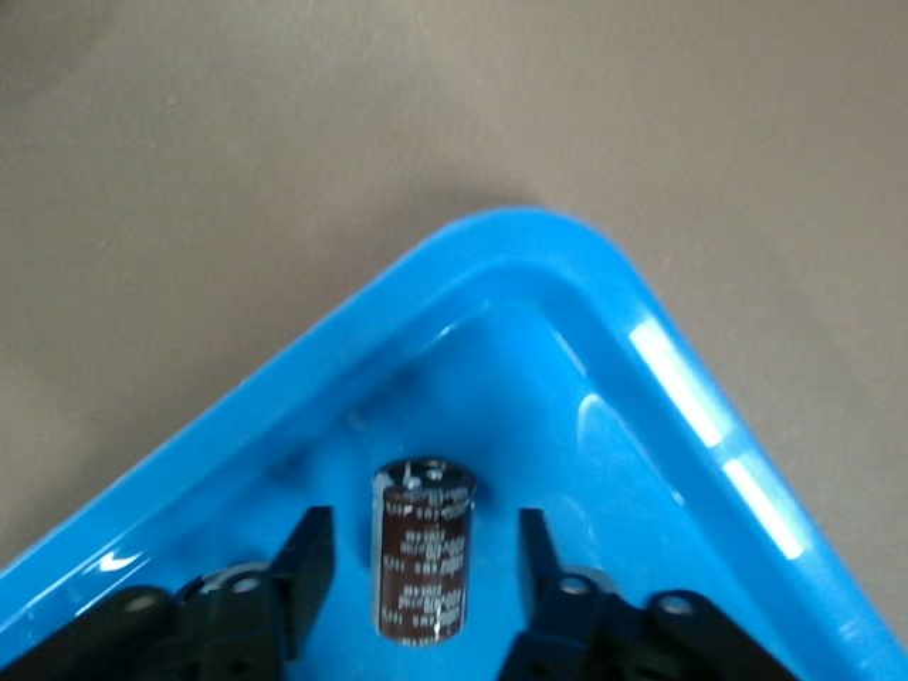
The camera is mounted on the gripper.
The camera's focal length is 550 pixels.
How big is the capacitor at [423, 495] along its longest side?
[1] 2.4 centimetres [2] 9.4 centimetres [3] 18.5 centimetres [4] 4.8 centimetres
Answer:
[4]
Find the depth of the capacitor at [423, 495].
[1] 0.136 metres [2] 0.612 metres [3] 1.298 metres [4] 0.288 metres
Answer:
[1]
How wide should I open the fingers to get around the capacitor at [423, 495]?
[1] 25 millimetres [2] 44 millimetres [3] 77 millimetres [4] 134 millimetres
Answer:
[1]
